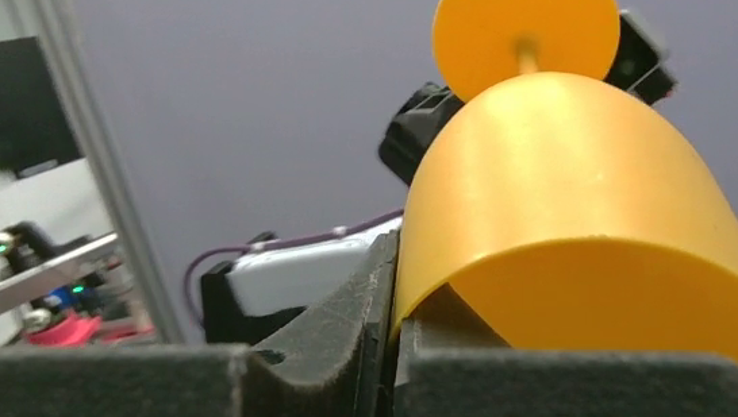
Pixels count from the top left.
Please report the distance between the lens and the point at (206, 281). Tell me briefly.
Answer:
Looking through the camera, the point at (206, 281) is about 56.1 cm away.
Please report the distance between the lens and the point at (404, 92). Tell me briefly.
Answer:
Looking through the camera, the point at (404, 92) is about 82.8 cm away.
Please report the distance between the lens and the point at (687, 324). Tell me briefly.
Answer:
Looking through the camera, the point at (687, 324) is about 8.8 cm away.
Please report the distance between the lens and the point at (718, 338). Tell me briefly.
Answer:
Looking through the camera, the point at (718, 338) is about 8.9 cm away.
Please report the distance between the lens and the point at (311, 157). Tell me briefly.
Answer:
Looking through the camera, the point at (311, 157) is about 87.6 cm away.
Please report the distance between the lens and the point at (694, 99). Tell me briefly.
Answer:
Looking through the camera, the point at (694, 99) is about 80.4 cm away.
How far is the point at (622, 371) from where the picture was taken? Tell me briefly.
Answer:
The point at (622, 371) is at a depth of 3.2 cm.
